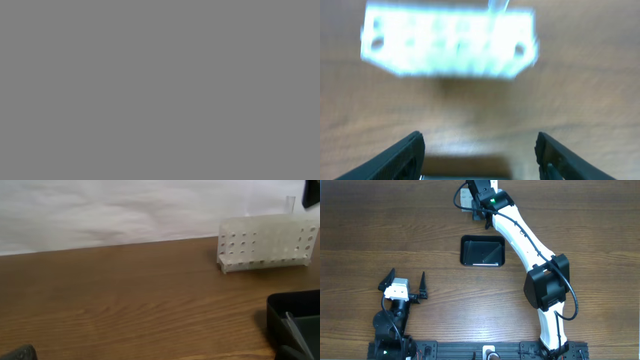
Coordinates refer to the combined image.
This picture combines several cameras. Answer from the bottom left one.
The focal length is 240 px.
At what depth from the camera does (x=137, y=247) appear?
61.5 cm

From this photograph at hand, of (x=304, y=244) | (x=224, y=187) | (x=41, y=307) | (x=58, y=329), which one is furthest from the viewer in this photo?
(x=224, y=187)

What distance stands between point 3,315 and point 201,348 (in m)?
0.329

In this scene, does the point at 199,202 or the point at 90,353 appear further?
the point at 199,202

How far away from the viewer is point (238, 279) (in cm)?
46.4

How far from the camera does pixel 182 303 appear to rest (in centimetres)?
40.6

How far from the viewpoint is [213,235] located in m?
0.652

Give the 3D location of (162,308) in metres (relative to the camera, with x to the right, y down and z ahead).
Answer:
(0.004, 0.064, 0.396)

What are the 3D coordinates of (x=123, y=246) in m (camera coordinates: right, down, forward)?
(-0.096, -0.060, 0.625)

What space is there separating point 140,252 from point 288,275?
12.72 inches

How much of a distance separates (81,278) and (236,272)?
31.5 cm

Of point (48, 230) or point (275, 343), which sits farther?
point (48, 230)

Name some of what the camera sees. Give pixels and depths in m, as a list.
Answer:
- white rack (267, 242): 0.466 m

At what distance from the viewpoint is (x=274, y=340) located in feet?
1.068

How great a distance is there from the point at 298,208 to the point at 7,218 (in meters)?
0.735

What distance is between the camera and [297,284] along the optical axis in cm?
44.0

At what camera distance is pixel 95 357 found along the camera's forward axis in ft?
1.031

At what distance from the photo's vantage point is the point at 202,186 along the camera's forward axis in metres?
0.585
